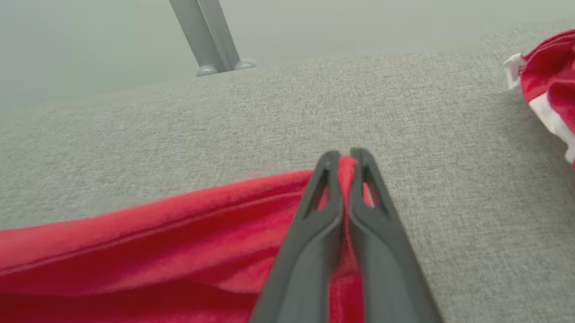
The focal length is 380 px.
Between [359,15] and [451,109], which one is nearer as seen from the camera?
[451,109]

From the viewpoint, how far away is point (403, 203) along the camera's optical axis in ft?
0.54

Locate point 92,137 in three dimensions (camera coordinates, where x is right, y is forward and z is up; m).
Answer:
(-0.134, 0.277, 0.017)

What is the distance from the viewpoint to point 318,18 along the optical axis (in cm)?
56.7

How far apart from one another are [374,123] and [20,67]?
0.72 meters

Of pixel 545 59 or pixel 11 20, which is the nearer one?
pixel 545 59

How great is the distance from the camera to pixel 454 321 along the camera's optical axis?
0.12m

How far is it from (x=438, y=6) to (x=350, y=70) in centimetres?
35.3

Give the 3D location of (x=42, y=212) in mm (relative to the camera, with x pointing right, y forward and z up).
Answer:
(-131, 220, -27)

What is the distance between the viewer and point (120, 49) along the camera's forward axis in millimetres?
649

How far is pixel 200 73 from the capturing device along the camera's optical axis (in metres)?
0.66

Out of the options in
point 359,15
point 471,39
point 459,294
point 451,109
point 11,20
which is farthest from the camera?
point 11,20

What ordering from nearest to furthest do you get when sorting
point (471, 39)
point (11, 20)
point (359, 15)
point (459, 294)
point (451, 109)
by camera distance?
point (459, 294), point (451, 109), point (471, 39), point (359, 15), point (11, 20)

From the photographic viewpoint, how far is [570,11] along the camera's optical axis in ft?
1.67

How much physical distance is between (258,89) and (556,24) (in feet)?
0.79

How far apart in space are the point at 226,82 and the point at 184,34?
362 millimetres

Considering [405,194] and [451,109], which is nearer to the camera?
[405,194]

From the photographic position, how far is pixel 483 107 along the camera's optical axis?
200 mm

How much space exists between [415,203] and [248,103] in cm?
14.3

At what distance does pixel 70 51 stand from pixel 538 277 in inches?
28.97

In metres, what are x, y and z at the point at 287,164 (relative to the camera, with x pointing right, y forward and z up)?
(0.001, 0.202, -0.001)

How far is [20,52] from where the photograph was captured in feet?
2.21

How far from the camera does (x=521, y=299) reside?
12.3 centimetres
